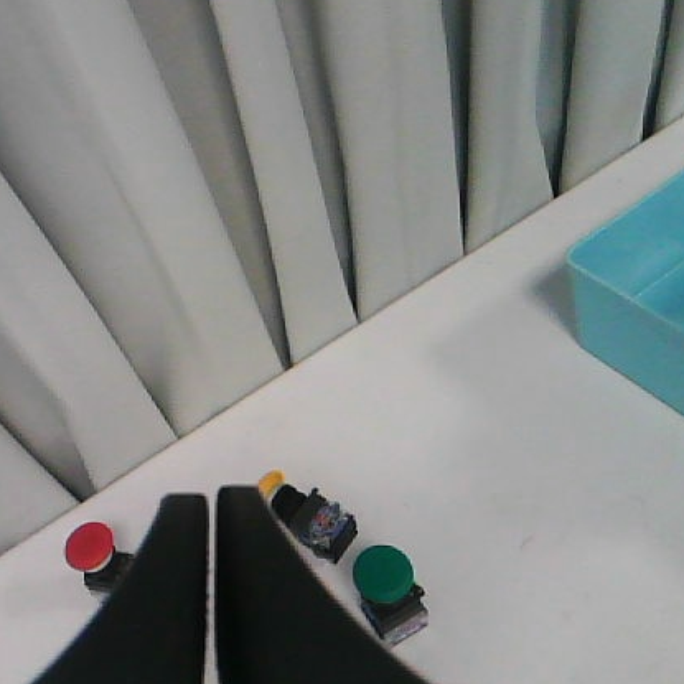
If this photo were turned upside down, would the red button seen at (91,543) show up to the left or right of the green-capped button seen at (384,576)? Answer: Right.
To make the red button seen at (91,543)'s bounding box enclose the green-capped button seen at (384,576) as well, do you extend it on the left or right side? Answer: Right.
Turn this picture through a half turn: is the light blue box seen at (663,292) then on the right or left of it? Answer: Left.
